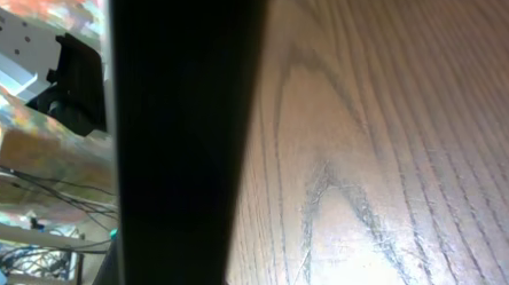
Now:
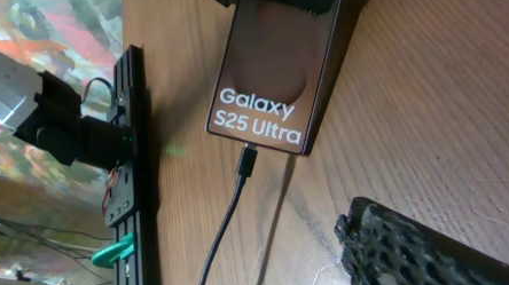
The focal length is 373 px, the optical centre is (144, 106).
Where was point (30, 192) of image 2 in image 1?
[44, 145]
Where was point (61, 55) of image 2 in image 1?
[79, 8]
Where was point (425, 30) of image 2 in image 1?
out of view
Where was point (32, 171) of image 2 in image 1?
[47, 125]
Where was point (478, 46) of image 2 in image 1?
out of view
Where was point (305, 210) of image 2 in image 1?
[368, 211]
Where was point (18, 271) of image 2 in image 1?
[33, 218]
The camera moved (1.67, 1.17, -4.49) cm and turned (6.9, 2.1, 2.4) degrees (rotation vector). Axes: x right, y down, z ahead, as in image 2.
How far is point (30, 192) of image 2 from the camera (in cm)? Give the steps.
In image 1: (44, 145)
Lens distortion: small
Corrected for the turn = (44, 145) rotated by (-6.9, -2.1, -2.4) degrees = (30, 197)
Shift in y = 197 - 192 = 5 px, too small to triangulate
Estimated depth ≈ 171.0 cm
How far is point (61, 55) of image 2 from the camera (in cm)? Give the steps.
In image 1: (79, 8)
Lens distortion: small
Corrected for the turn = (79, 8) rotated by (-6.9, -2.1, -2.4) degrees = (63, 57)
Shift in x = 63 - 61 = 2 px, too small to triangulate
Estimated depth ≈ 113.6 cm
